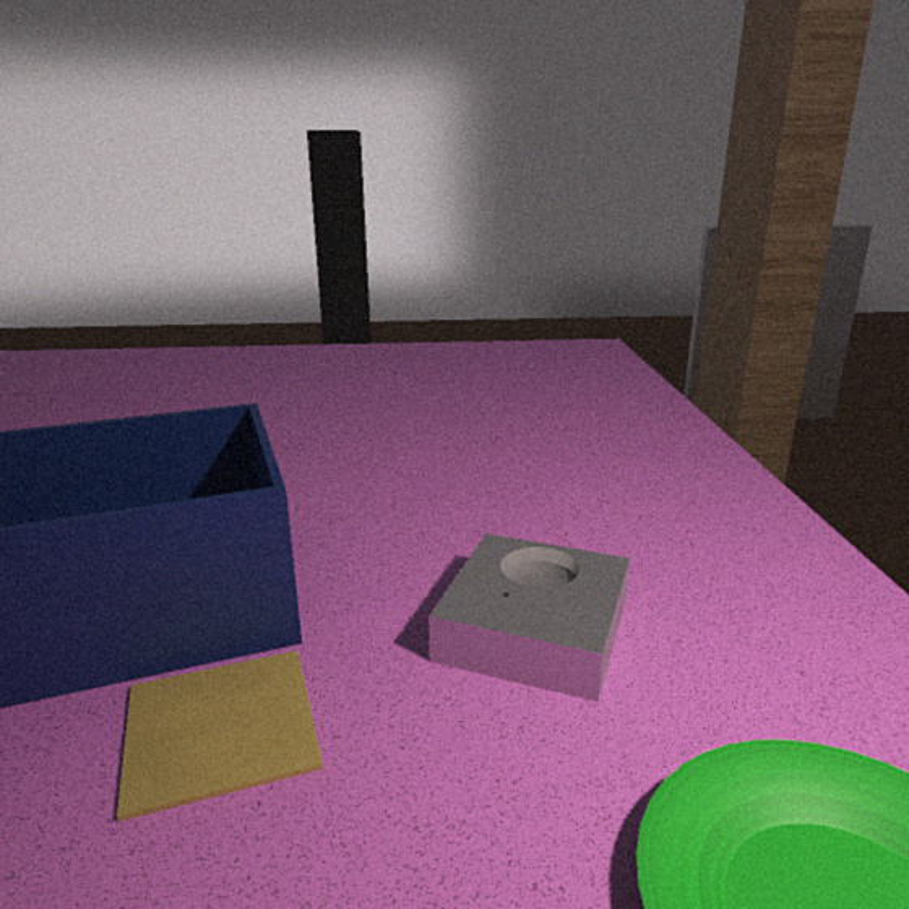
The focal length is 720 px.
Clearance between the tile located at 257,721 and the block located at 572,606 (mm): 75
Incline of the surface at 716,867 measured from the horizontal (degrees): 26
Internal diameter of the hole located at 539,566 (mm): 51
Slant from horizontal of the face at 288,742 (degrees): 0
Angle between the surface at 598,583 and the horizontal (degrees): 0
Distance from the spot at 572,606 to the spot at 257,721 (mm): 190
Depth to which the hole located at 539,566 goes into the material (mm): 11
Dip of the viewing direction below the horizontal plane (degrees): 23
